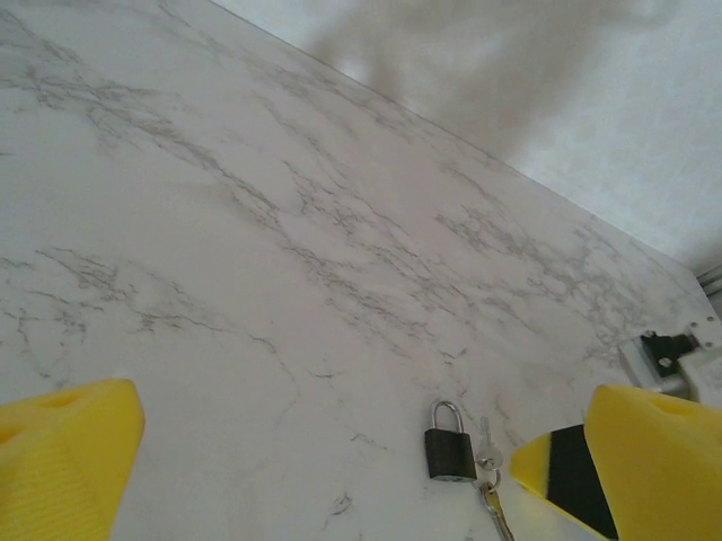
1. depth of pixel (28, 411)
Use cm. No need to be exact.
~8 cm
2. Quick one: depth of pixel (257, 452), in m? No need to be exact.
~0.22 m
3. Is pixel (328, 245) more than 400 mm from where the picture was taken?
no
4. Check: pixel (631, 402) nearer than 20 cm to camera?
yes
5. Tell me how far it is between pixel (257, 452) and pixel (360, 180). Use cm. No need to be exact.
~25 cm
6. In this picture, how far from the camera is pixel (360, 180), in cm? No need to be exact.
~40 cm
